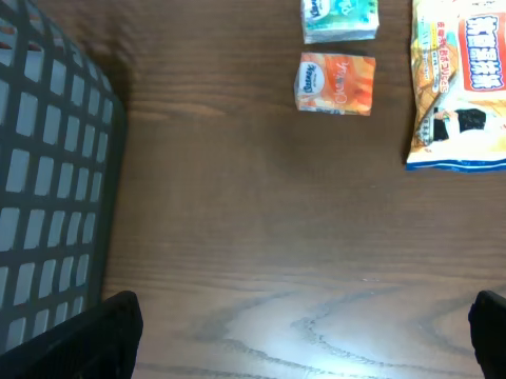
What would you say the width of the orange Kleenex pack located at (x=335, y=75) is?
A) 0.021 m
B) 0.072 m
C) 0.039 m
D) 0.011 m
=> B
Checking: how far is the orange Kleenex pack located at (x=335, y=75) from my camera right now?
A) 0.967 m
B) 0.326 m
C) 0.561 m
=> B
